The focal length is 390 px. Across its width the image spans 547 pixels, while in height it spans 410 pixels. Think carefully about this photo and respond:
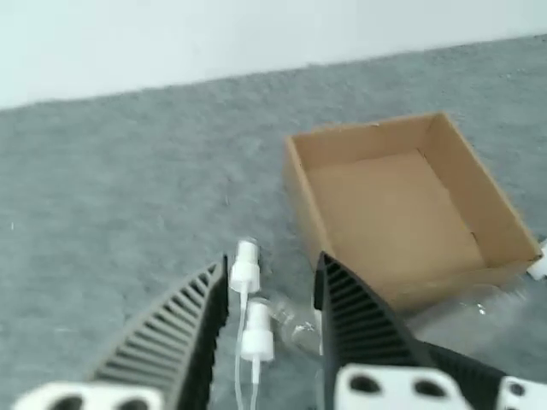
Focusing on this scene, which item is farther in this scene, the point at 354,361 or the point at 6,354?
the point at 6,354

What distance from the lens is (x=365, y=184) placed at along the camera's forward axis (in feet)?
1.100

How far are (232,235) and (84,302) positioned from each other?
0.382 ft

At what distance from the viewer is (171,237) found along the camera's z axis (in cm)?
30.1

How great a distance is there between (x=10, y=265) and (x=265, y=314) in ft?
0.647

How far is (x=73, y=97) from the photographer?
0.389 metres

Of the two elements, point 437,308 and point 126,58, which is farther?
point 126,58

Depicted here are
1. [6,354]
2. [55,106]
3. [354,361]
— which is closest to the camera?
[354,361]

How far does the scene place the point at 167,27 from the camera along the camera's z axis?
374mm

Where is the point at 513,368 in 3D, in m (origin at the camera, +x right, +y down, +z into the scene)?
(0.161, 0.107, 0.258)

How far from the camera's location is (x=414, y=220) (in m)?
0.320

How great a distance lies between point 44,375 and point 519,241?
1.096 feet

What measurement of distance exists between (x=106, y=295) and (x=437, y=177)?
288 millimetres

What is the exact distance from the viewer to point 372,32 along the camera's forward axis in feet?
1.416

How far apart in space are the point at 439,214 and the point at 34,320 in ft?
1.051

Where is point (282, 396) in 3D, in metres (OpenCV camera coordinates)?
(0.006, 0.121, 0.249)

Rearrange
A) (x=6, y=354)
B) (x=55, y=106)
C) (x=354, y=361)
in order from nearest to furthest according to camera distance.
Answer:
1. (x=354, y=361)
2. (x=6, y=354)
3. (x=55, y=106)

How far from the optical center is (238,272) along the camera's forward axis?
27.5 centimetres

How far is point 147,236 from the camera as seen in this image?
30.2 centimetres

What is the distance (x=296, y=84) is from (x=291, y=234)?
0.171 metres

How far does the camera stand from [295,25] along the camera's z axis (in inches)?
15.91

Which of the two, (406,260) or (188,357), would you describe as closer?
(188,357)

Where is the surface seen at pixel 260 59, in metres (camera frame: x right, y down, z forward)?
(-0.014, -0.163, 0.421)
